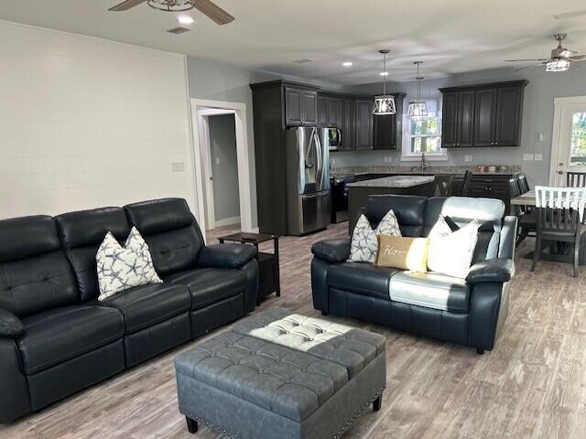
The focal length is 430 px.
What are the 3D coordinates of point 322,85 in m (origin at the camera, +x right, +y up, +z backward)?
(0.62, 2.79, -8.97)

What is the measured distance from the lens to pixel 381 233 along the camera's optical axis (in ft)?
12.3

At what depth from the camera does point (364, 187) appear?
6.43 metres

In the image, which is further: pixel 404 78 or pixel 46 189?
pixel 404 78

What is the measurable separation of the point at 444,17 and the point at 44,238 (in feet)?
13.9

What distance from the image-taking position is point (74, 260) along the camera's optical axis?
3168 mm

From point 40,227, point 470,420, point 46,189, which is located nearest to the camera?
point 470,420

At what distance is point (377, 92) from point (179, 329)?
784cm

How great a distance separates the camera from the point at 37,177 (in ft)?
14.9

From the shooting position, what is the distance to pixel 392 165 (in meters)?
9.56

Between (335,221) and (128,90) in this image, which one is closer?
(128,90)

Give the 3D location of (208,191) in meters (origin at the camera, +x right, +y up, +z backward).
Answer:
(-1.59, 0.52, -8.08)

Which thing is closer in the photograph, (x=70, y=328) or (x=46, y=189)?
(x=70, y=328)

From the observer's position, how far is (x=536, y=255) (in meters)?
4.91

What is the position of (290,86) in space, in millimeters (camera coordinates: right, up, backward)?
(-37, 2134, -6910)

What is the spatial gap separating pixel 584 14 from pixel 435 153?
15.4ft

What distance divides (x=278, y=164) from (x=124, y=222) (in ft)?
12.7

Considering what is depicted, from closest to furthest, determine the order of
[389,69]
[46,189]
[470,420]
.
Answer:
[470,420]
[46,189]
[389,69]

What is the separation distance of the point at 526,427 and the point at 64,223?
10.6 ft

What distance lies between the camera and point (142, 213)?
3646mm

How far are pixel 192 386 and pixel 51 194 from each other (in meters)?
3.47

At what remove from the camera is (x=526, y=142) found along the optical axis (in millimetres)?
7840

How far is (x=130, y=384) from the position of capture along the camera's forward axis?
2783 mm
